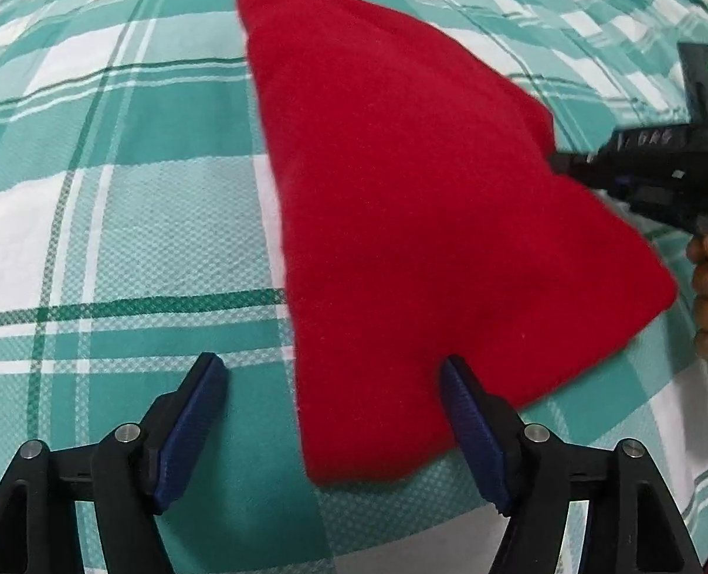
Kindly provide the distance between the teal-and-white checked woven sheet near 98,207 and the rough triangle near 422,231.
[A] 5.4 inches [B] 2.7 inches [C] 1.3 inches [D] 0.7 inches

[A] 5.4 inches

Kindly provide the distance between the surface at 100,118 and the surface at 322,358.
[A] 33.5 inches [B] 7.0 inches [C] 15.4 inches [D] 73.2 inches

[B] 7.0 inches

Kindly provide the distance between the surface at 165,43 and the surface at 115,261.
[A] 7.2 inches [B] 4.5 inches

[A] 7.2 inches

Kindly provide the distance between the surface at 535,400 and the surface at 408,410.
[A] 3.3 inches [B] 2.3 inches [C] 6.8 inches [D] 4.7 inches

[B] 2.3 inches

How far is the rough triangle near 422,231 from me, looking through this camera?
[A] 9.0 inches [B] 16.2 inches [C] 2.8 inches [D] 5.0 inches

[D] 5.0 inches

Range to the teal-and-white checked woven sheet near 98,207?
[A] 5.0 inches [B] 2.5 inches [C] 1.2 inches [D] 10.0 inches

[A] 5.0 inches

